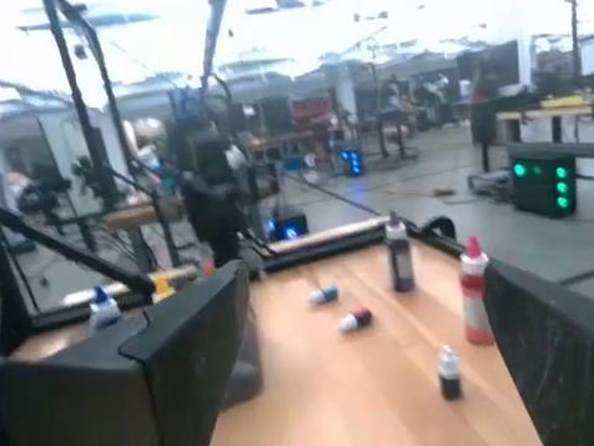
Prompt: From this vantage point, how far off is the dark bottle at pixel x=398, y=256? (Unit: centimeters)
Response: Along the camera's viewing axis, the dark bottle at pixel x=398, y=256 is 57 centimetres out.

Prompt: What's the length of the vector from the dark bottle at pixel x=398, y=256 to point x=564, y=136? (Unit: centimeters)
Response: A string stretched from the dark bottle at pixel x=398, y=256 to point x=564, y=136 would measure 391 centimetres.

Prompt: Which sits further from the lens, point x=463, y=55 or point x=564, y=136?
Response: Depth comparison of point x=564, y=136 and point x=463, y=55: the farther is point x=463, y=55.

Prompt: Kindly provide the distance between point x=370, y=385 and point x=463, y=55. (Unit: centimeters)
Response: distance from point x=370, y=385 to point x=463, y=55 is roughly 510 centimetres

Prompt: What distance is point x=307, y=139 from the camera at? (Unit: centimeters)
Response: The distance between the lens and point x=307, y=139 is 474 centimetres.

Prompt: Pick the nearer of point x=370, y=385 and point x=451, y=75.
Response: Comparing point x=370, y=385 with point x=451, y=75, the nearer to the camera is point x=370, y=385.

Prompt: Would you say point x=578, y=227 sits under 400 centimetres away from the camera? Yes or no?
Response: Yes

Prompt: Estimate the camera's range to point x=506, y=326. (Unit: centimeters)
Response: The camera is separated from point x=506, y=326 by 9 centimetres.

